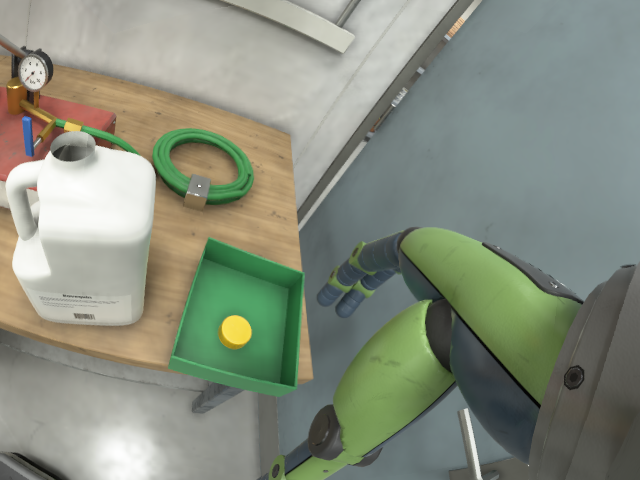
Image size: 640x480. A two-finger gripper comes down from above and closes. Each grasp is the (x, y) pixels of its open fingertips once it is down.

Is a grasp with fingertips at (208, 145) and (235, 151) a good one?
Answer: No

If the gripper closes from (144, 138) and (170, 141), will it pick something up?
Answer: No

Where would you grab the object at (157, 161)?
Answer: [[149, 150], [173, 157]]

